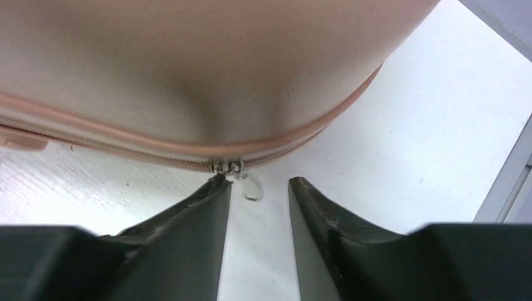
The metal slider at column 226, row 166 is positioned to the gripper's left.
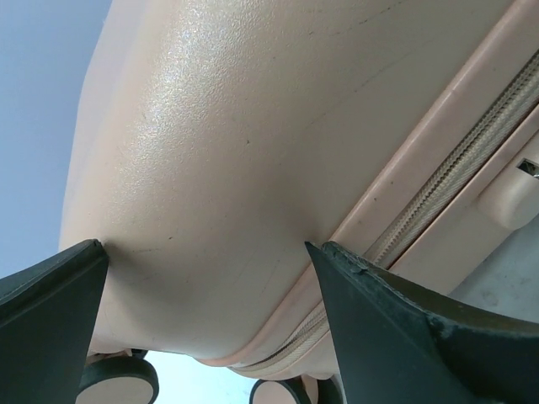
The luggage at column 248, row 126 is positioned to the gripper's right.
